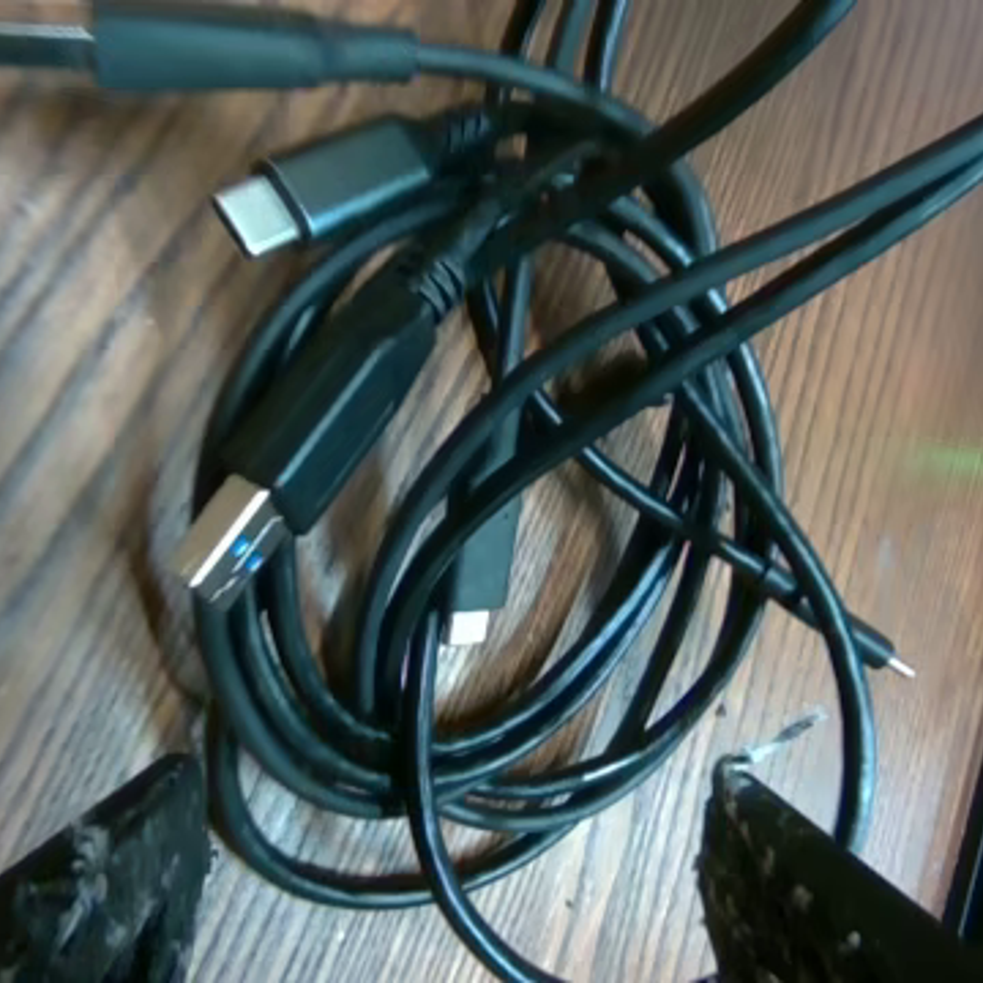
> tcp to the silver connector located at (236, 533) along the approach axis, how far
Use m. Answer in a sentence.
The fingertips would draw even with the silver connector located at (236, 533) after a forward move of 0.026 metres.
> Quick one: is the silver connector located at (236, 533) leftward of the tool tip?
Yes
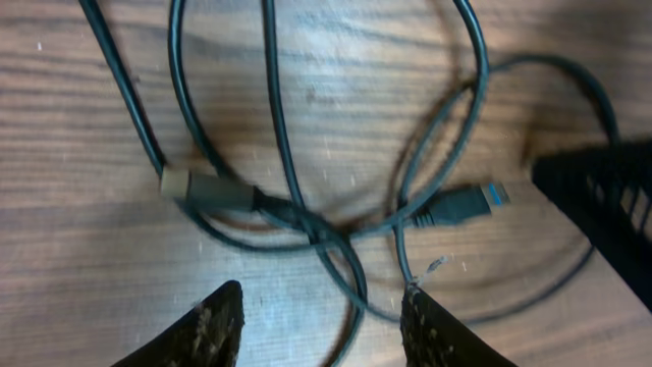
> tcp to the small connector located at (460, 204) along the approach axis, how far
Use m. Answer in a sentence.
The fingertips would draw even with the small connector located at (460, 204) after a forward move of 0.064 metres.
> Quick one: is the small connector located at (460, 204) leftward of the tool tip?
No
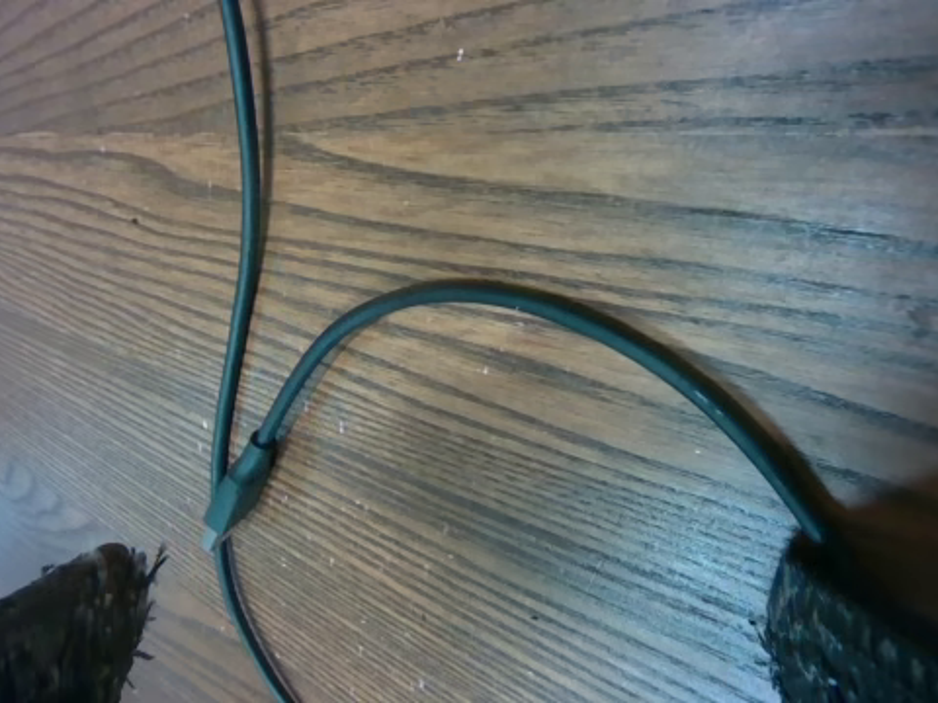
> tcp to the small plug located at (241, 489) along the approach axis, how far
Use m. Answer in a sentence.
The fingertips would draw even with the small plug located at (241, 489) after a forward move of 0.075 metres.
> Quick one: is the small plug located at (241, 489) leftward of the tool tip?
Yes
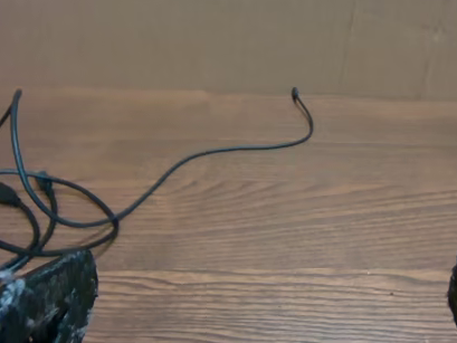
> tcp to the small plug located at (0, 192) along the approach axis, how far
Use m. Answer in a sentence.
The fingertips would draw even with the small plug located at (0, 192) after a forward move of 0.222 metres.
> Quick one: is the small plug located at (0, 192) leftward of the tool tip?
Yes
